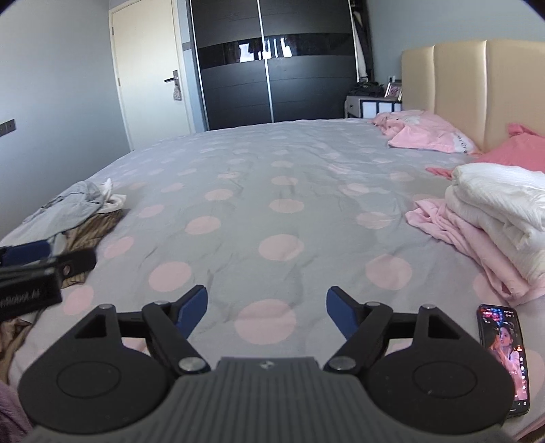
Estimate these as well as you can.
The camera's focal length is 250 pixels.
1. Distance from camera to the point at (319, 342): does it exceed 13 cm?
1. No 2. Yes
2. Yes
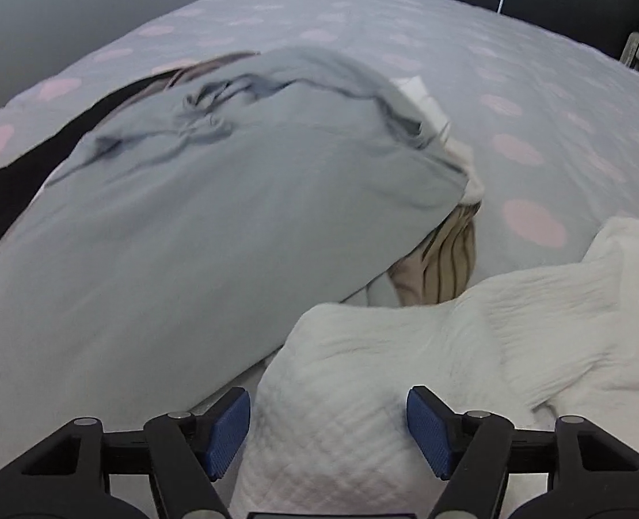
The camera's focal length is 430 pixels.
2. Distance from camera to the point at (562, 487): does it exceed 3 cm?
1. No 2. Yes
2. Yes
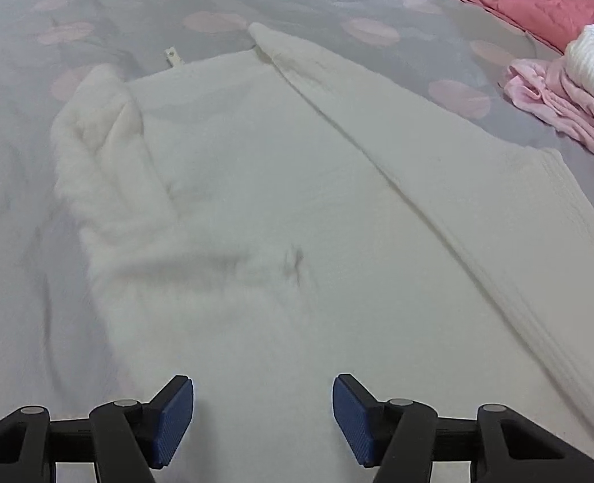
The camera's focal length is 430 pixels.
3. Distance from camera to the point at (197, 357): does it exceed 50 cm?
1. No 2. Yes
1. No
